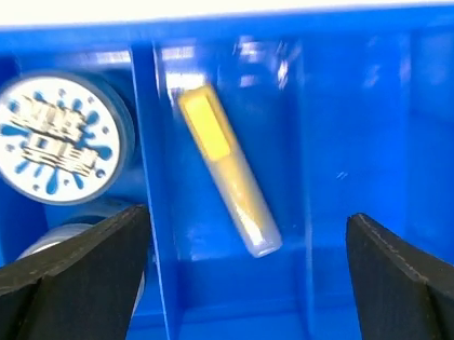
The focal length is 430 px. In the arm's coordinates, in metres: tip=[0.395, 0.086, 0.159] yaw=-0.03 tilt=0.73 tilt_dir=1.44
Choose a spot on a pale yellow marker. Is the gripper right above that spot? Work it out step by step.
Pale yellow marker: pixel (203, 112)
Going straight down, the gripper lands at: (236, 168)
Error right in the image ≈ -0.020 m
Error up in the image ≈ 0.033 m
Image right, in the arm's axes = (cos(yaw), sin(yaw)) = (cos(-0.03), sin(-0.03)) = (1.000, -0.030)
Image up, in the arm's axes = (-sin(yaw), cos(yaw)) = (0.030, 1.000)
Move = error right × image right + error up × image up = -0.020 × (1.000, -0.030) + 0.033 × (0.030, 1.000) = (-0.019, 0.034) m
Target = tip + move = (0.395, 0.086) + (-0.019, 0.034) = (0.376, 0.120) m
Length of the move = √((-0.019)² + 0.034²) = 0.039 m
Lined up (within 0.02 m)? 0.039 ≥ 0.02, so no
